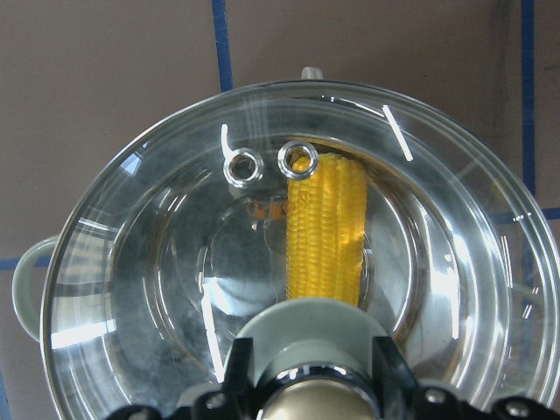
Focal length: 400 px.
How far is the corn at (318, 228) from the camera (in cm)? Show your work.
True size ≈ 5.0 cm
Edge pixels: (287, 227), (363, 230)
Size in pixels = √((363 − 287)² + (230 − 227)²) = 76 px
Distance = focal length × true size ÷ size in pixels = 400 × 5.0 ÷ 76 = 26.3 cm
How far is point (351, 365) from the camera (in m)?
0.144
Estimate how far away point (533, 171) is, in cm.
33.3
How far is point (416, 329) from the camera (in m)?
0.266
